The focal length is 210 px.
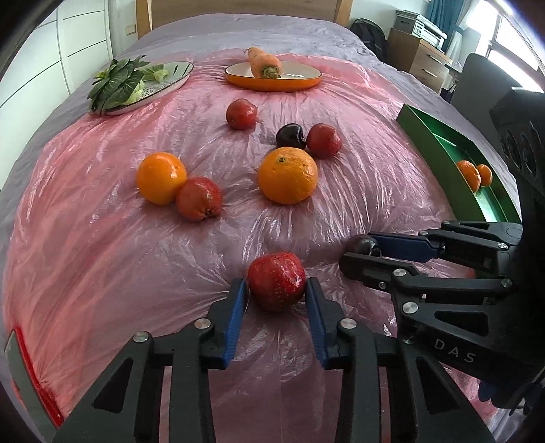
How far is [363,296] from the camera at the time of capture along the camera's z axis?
4.55 inches

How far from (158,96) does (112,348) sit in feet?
1.048

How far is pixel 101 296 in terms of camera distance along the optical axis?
0.314 ft

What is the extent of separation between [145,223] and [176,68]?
1.271 ft

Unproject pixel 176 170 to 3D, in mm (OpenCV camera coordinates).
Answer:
(-70, -44, 137)

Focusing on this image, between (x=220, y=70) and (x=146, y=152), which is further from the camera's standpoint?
(x=220, y=70)

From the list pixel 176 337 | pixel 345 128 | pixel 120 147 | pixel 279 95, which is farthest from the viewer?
pixel 279 95

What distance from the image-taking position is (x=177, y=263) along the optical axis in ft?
0.382

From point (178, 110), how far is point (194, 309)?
0.728ft

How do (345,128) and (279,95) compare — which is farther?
(279,95)

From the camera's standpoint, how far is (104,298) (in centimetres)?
9.5

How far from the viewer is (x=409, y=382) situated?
0.041 meters

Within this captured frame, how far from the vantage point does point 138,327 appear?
0.301 feet

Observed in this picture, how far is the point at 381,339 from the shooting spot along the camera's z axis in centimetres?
6.9

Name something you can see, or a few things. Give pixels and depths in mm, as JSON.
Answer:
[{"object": "pink plastic sheet", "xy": [102, 273], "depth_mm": 103}, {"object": "carrot", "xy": [264, 62], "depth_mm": 248}, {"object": "green tray", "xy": [443, 149], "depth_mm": 175}, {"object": "pale plate", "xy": [177, 73], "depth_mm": 302}, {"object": "orange dish", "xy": [273, 83], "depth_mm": 254}, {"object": "smaller orange", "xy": [161, 177], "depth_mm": 130}]

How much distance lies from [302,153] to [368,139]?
0.349 ft

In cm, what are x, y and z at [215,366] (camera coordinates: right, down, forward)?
(-2.1, 5.1, 6.4)

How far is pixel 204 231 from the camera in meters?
0.131
